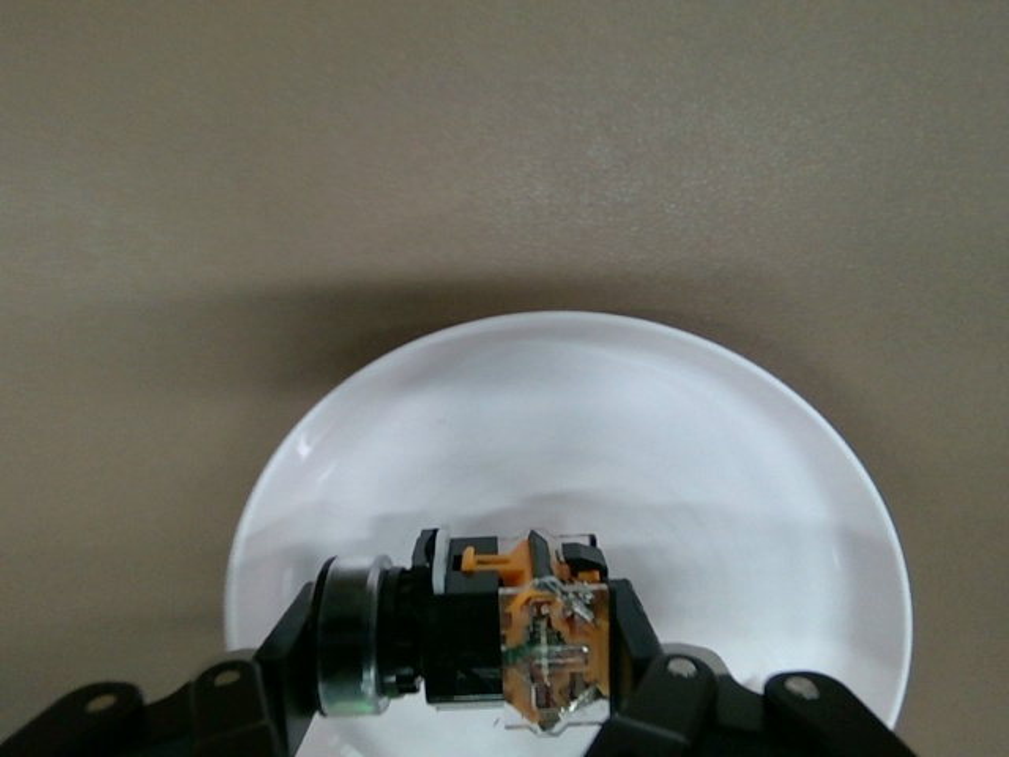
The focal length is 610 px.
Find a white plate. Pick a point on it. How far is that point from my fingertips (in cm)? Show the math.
Where the fingertips would meet: pixel (467, 603), depth ≈ 16.4 cm
White plate: pixel (625, 429), depth ≈ 16.7 cm
Forward = object depth - fingertip depth = 16.7 - 16.4 = 0.3 cm
Right of the fingertips ≈ 4.3 cm
Down from the fingertips ≈ -4.6 cm
Total distance = √(forward² + right² + down²) = √(0.3² + 4.3² + (-4.6)²) = 6.3 cm
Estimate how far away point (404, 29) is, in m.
0.156
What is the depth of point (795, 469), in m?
0.166
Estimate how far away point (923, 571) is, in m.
0.179
